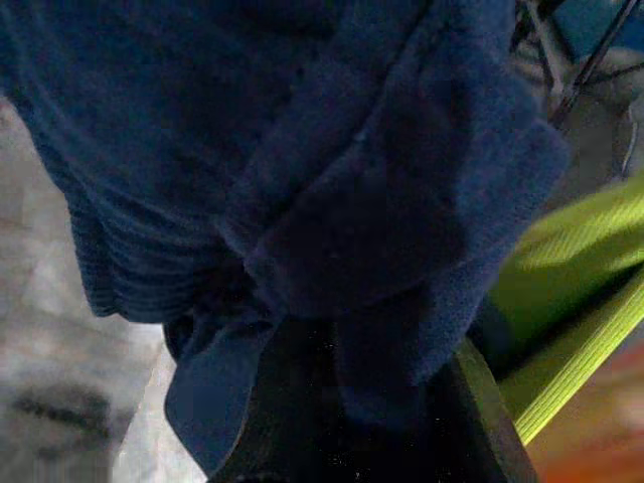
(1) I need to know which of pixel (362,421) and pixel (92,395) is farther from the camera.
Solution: pixel (92,395)
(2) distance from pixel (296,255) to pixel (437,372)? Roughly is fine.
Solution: roughly 3cm
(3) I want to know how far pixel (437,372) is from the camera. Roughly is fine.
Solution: roughly 6cm
